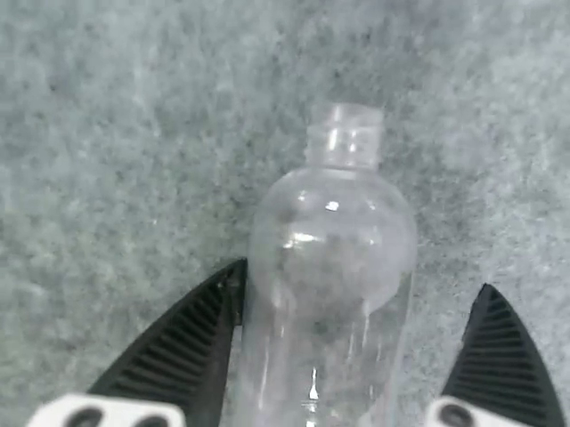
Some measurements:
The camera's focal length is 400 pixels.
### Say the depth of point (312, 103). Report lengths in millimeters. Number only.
122

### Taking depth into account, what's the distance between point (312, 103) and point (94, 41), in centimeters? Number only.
6.3

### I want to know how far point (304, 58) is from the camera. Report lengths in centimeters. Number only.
12.0

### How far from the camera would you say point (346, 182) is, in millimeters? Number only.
118

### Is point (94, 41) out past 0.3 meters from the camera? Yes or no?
no

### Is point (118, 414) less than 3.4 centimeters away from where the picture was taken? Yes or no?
no

